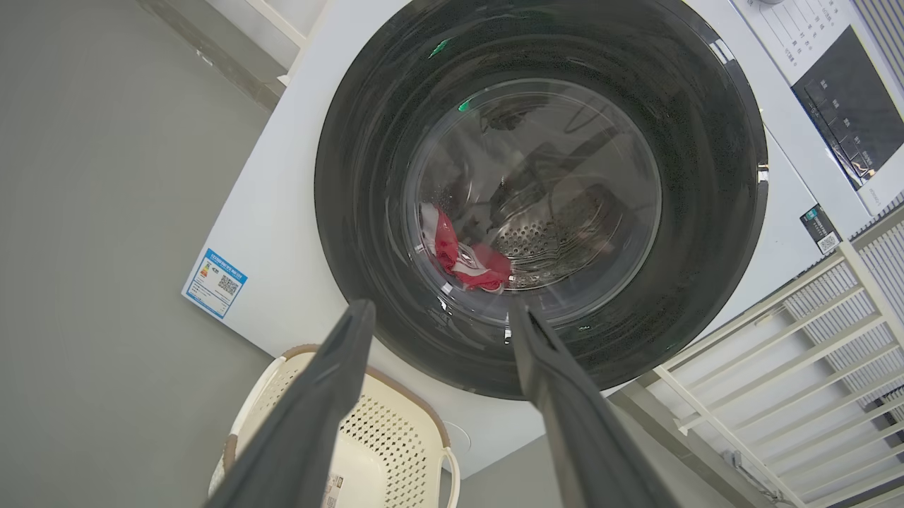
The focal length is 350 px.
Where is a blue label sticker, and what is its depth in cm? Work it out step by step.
Position in the image: (217, 281)
Edges: (196, 271), (236, 296)
Apparent size = sqrt((236 - 196)**2 + (296 - 271)**2) = 47 px
Real size ~ 6.0 cm
Depth = focal length * real size / apparent size = 350 * 6.0 / 47 = 44.7 cm
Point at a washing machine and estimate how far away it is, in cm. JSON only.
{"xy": [573, 154], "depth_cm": 37.2}
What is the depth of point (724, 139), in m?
0.292
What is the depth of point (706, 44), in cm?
25.9
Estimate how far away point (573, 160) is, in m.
0.377
